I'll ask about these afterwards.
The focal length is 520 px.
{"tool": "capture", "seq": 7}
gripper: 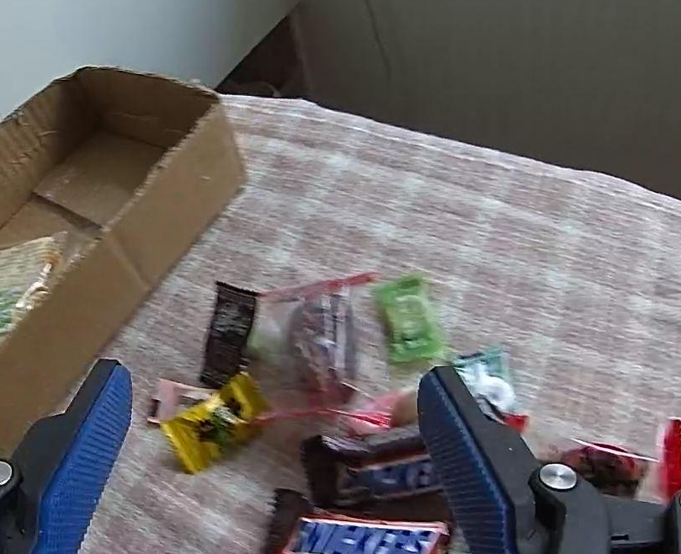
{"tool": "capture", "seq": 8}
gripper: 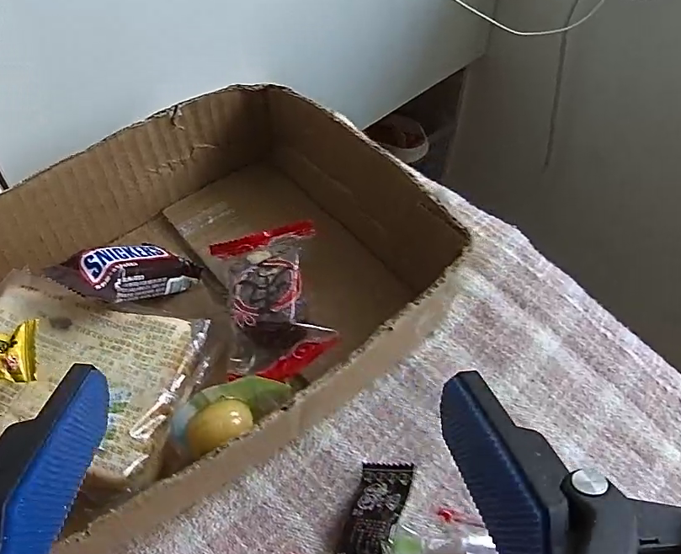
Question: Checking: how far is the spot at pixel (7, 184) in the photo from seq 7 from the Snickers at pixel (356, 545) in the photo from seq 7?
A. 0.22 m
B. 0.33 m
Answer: B.

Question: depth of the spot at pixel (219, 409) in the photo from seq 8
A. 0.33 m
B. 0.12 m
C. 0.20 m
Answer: C.

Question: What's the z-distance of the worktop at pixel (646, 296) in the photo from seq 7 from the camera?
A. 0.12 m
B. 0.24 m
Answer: B.

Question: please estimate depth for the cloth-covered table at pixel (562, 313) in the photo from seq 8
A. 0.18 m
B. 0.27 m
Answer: B.

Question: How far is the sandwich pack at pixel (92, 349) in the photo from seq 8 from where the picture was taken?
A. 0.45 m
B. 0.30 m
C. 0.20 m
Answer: C.

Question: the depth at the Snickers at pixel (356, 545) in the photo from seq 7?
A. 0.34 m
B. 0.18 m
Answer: B.

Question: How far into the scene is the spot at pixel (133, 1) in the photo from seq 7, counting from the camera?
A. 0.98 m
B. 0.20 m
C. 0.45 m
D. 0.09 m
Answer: C.

